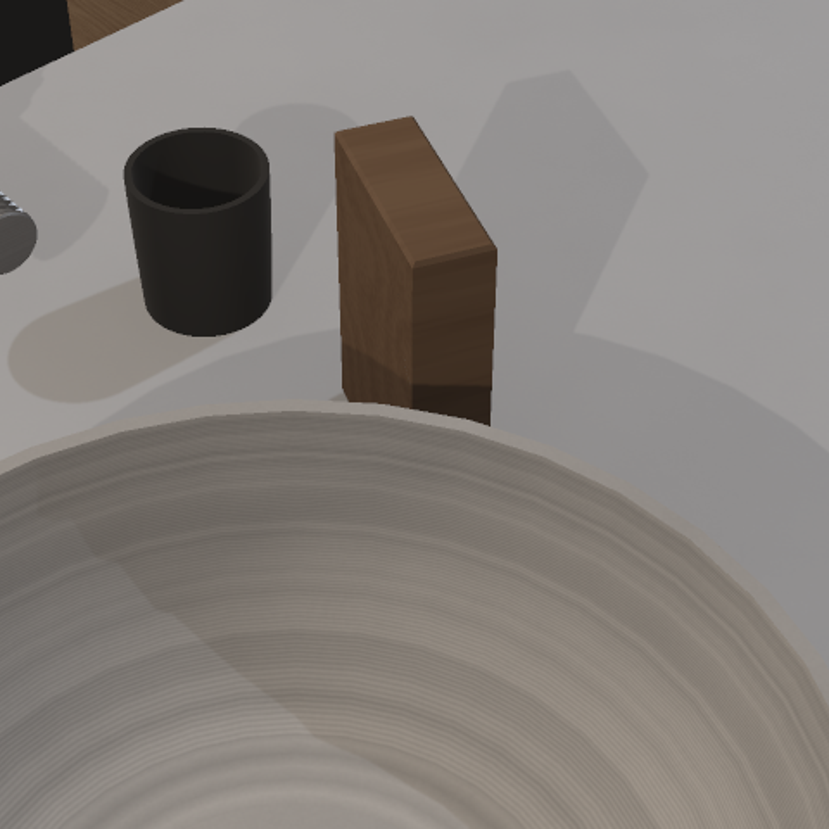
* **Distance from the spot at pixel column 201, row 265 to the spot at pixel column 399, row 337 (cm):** 7cm
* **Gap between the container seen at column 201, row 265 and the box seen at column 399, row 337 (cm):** 3cm
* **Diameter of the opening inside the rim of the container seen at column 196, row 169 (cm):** 3cm
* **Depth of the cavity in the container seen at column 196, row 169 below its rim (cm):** 3cm
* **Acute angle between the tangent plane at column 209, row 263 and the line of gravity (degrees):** 2 degrees
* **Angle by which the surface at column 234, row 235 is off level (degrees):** 88 degrees
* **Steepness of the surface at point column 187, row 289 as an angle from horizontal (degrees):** 88 degrees
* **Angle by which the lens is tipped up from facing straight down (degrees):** 46 degrees
